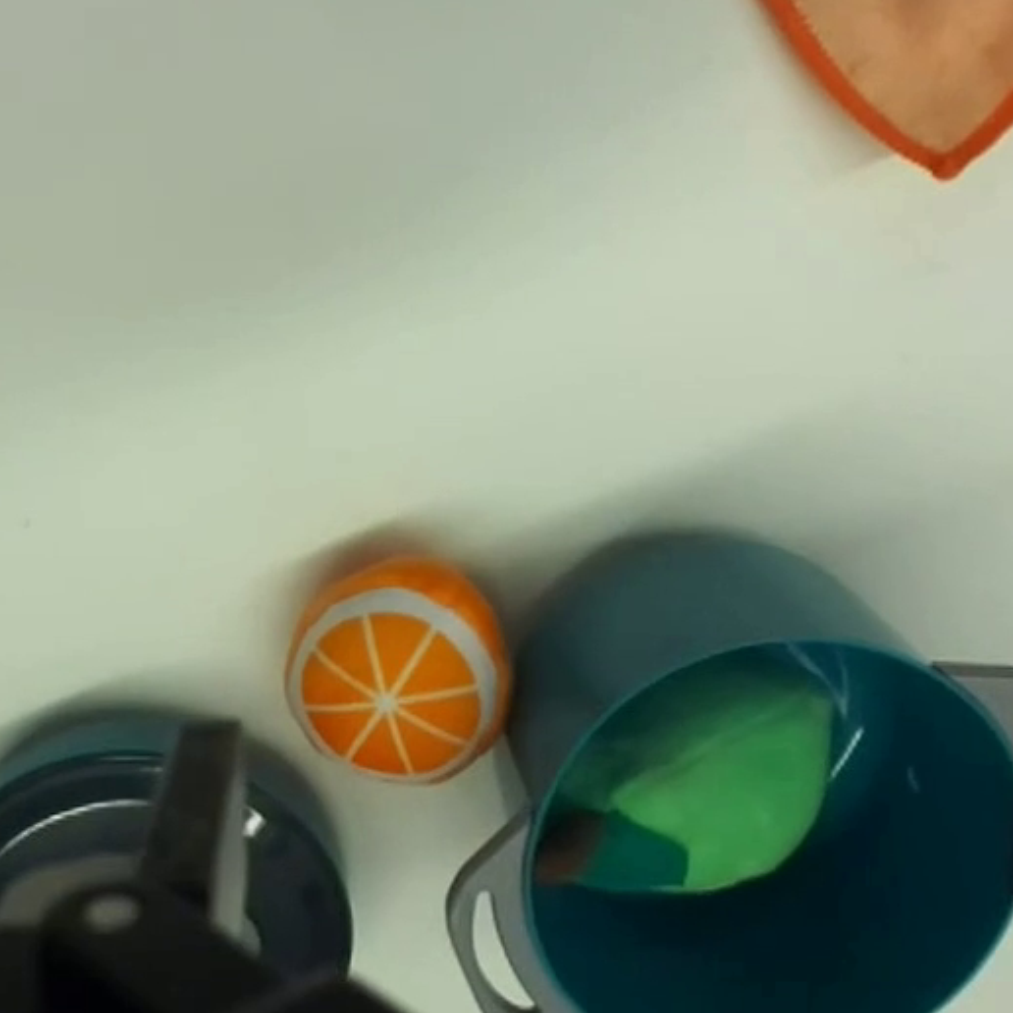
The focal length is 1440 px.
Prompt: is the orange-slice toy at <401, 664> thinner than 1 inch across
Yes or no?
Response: No

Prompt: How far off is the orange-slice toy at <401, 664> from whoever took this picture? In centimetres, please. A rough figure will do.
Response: I'd say 34 centimetres.

